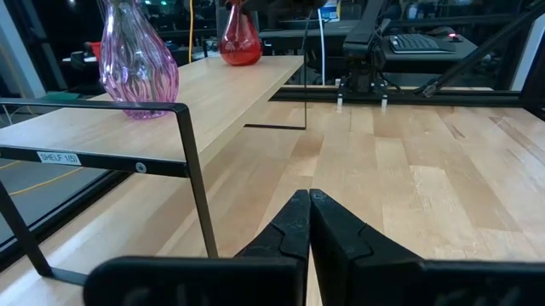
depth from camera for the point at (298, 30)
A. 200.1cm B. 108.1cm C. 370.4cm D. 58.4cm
B. 108.1cm
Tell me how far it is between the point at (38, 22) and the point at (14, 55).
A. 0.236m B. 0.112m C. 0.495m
C. 0.495m
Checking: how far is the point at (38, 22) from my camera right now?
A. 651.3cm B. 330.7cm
B. 330.7cm
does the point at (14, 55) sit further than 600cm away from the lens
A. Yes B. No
B. No
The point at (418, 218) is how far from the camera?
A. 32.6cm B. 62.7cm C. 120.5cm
A. 32.6cm
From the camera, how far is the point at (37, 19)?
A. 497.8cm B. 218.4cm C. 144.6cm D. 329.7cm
D. 329.7cm
